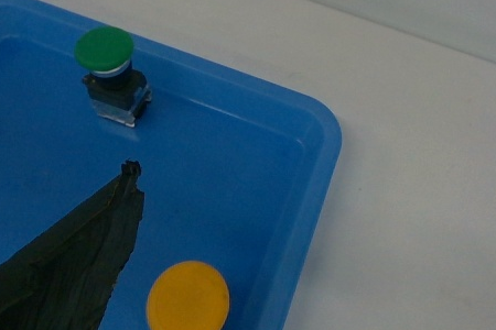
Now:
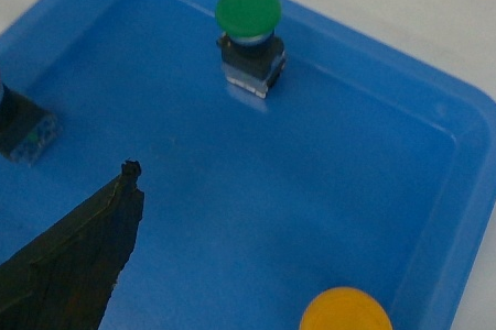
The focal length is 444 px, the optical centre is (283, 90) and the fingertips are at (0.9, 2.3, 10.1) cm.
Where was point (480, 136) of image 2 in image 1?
[317, 137]
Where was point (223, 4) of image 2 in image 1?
[80, 44]
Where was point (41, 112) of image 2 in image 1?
out of view
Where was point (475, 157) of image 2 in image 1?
[314, 155]
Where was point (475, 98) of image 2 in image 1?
[312, 106]
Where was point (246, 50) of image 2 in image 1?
[107, 83]
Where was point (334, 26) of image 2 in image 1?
[194, 60]
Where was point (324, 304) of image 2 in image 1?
[167, 277]
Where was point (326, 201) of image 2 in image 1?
[192, 211]
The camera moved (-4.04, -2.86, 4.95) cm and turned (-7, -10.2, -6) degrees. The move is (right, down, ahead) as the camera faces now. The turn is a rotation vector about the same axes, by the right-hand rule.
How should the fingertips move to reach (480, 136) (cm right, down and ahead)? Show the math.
Same point in image 1: (317, 137)
Lens distortion: small
With the camera's turn undone = (317, 137) rotated by (7, 10.2, 6) degrees = (396, 91)
Parallax in x = 396 - 480 = -84 px
Pixels from centre = 396 - 283 = 113 px
Depth = (focal length × move right - pixels from centre × move ahead) / parallax = (444 × (-4.04) - 113 × 4.95) / (-84) = (-1793.76 - 559.35) / (-84) = -2353.11 / (-84) = 28.0 cm
Right of the camera = (x - centre x) × depth / focal length = (480 - 283) × 28.0 / 444 = 12.4 cm
Down from the camera = (y - centre y) × depth / focal length = (136 - 90) × 28.0 / 444 = 2.9 cm
From the fingertips = (right, down, depth) - fingertips = (12.4, 2.9, 28.0) - (0.9, 2.3, 10.1) = (11.5, 0.6, 17.9) cm
Would closing now pinch that exact spot? no
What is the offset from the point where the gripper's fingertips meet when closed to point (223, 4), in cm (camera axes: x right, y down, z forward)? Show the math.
Same point in image 1: (80, 44)
Lens distortion: small
With the camera's turn undone = (80, 44) rotated by (7, 10.2, 6) degrees = (174, -24)
Parallax in x = 174 - 223 = -49 px
Pixels from centre = 174 - 283 = -109 px
Depth = (focal length × move right - pixels from centre × move ahead) / parallax = (444 × (-4.04) - (-109) × 4.95) / (-49) = (-1793.76 - (-539.55)) / (-49) = -1254.21 / (-49) = 25.6 cm
Right of the camera = (x - centre x) × depth / focal length = (223 - 283) × 25.6 / 444 = -3.5 cm
Down from the camera = (y - centre y) × depth / focal length = (4 - 90) × 25.6 / 444 = -5.0 cm
From the fingertips = (right, down, depth) - fingertips = (-3.5, -5.0, 25.6) - (0.9, 2.3, 10.1) = (-4.4, -7.3, 15.5) cm
Would closing now pinch that exact spot? no
